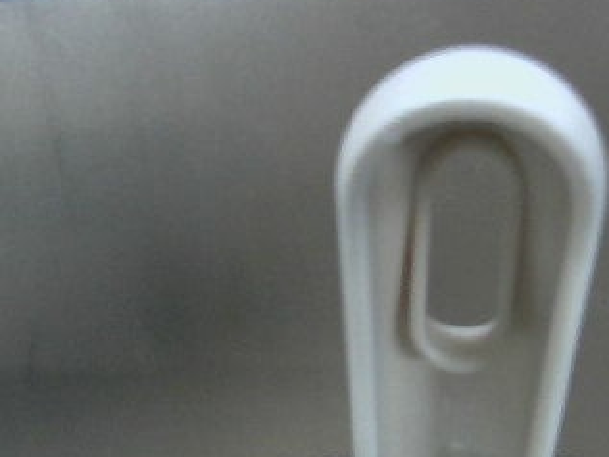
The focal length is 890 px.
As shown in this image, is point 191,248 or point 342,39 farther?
point 191,248

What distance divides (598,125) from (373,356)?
98 millimetres

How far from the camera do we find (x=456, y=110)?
109 millimetres

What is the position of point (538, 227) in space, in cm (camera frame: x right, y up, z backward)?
(3.4, 0.0, -12.9)

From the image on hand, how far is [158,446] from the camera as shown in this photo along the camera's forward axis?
24.2cm

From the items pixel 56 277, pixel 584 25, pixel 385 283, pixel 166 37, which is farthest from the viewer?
pixel 56 277

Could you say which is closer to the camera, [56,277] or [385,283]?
[385,283]

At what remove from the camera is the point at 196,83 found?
21.5 cm

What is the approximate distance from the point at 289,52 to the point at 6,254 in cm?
9.3

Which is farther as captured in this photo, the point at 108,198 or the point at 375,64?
the point at 108,198

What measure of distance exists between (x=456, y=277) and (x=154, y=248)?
0.076 meters

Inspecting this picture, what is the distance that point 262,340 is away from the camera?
0.228 meters

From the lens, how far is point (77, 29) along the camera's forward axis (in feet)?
0.719

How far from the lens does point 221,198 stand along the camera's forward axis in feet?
0.725

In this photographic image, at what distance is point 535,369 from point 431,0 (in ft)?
0.319

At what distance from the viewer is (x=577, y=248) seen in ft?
0.398

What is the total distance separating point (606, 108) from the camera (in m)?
0.195

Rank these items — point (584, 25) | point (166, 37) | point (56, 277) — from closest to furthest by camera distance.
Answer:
point (584, 25)
point (166, 37)
point (56, 277)

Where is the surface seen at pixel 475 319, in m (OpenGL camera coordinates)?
(0.042, -0.022, -0.213)

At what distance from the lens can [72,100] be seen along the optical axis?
0.735ft

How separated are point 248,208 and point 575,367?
0.291 ft

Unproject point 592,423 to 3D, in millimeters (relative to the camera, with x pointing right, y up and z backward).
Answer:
(71, -48, -213)

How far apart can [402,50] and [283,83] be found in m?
0.029
